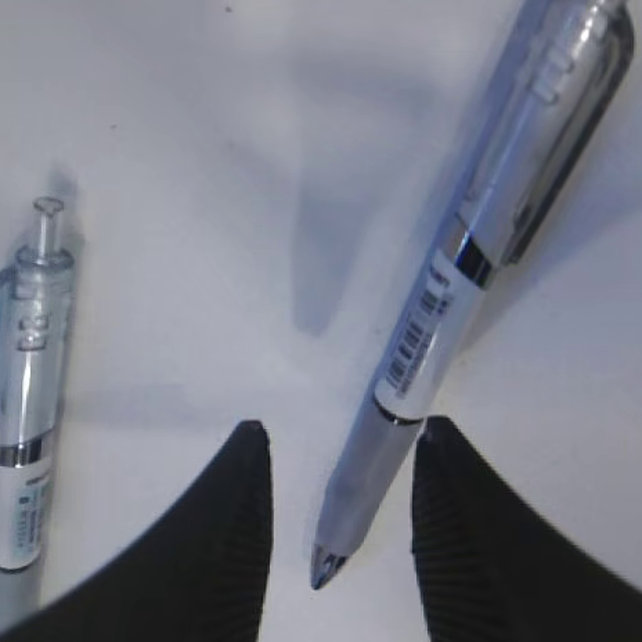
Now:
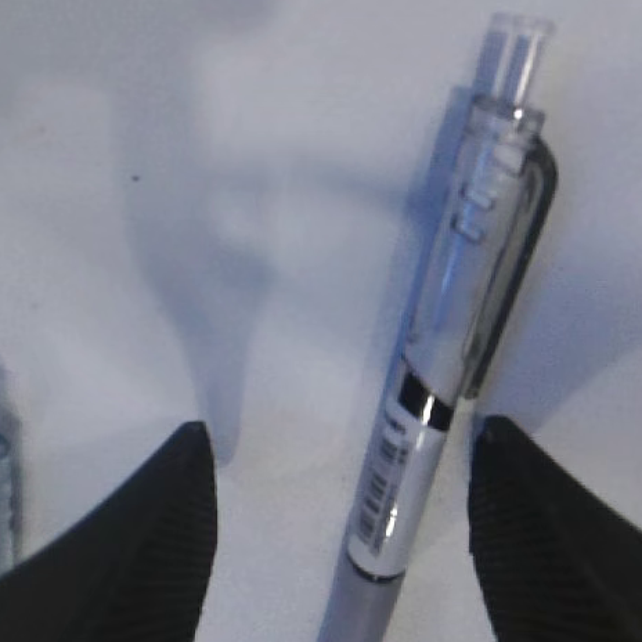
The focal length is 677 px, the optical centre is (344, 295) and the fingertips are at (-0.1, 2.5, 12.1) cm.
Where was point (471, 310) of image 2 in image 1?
[531, 173]
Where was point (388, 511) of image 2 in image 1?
[420, 357]
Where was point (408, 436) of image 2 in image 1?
[451, 289]
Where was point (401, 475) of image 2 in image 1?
[438, 325]
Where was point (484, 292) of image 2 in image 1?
[546, 158]
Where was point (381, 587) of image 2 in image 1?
[400, 429]
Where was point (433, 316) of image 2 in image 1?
[494, 175]
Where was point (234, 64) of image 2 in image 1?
out of view
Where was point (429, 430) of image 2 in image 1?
[471, 286]
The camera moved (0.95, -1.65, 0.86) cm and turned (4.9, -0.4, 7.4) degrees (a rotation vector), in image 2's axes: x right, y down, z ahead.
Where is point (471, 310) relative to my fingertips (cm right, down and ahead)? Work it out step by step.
In image 1: (531, 173)
Lens distortion: small
Without the rotation = (531, 173) rotated by (-4.9, 0.4, -7.4) degrees = (520, 209)
Shift in y = 209 − 310 = -101 px
Pixels from centre = 209 − 295 = -86 px
Depth = (focal length × move down − pixels from centre × move ahead) ÷ shift = (677 × (-1.65) − (-86) × 0.86) ÷ (-101) = (-1117.05 − (-73.96)) ÷ (-101) = -1043.09 ÷ (-101) = 10.3 cm
Right of the camera = (x − centre x) × depth ÷ focal length = (471 − 344) × 10.3 ÷ 677 = 1.9 cm
Down from the camera = (y − centre y) × depth ÷ focal length = (310 − 295) × 10.3 ÷ 677 = 0.2 cm
Offset = (right, down, depth) − fingertips = (1.9, 0.2, 10.3) − (-0.1, 2.5, 12.1) = (2.0, -2.3, -1.8) cm
If I closed now, would that point be between the fingertips? no
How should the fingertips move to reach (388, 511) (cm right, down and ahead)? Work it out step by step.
In image 1: (420, 357)
Lens distortion: small
Without the rotation = (420, 357) rotated by (-4.9, 0.4, -7.4) degrees = (437, 405)
Shift in y = 405 − 511 = -106 px
Pixels from centre = 405 − 295 = 110 px
Depth = (focal length × move down − pixels from centre × move ahead) ÷ shift = (677 × (-1.65) − 110 × 0.86) ÷ (-106) = (-1117.05 − 94.6) ÷ (-106) = -1211.65 ÷ (-106) = 11.4 cm
Right of the camera = (x − centre x) × depth ÷ focal length = (388 − 344) × 11.4 ÷ 677 = 0.7 cm
Down from the camera = (y − centre y) × depth ÷ focal length = (511 − 295) × 11.4 ÷ 677 = 3.6 cm
Offset = (right, down, depth) − fingertips = (0.7, 3.6, 11.4) − (-0.1, 2.5, 12.1) = (0.8, 1.1, -0.7) cm
If I closed now, would that point be between the fingertips? yes
